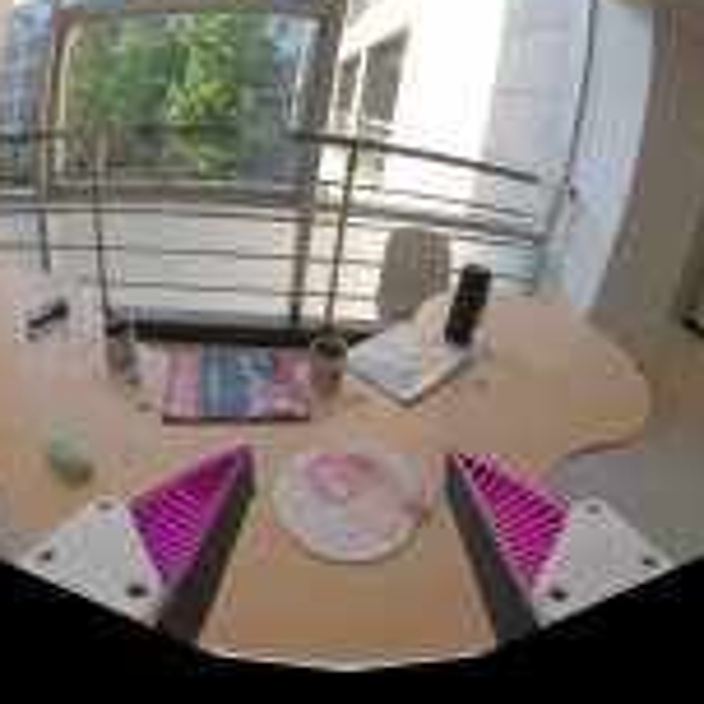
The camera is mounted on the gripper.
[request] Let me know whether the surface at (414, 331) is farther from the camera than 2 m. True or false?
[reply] False
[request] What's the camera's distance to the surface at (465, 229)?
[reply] Around 2.25 m
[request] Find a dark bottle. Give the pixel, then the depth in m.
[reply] (465, 308), 1.02 m
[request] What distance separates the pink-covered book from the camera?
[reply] Around 0.79 m
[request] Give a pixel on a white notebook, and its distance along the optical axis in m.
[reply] (409, 368), 0.93 m
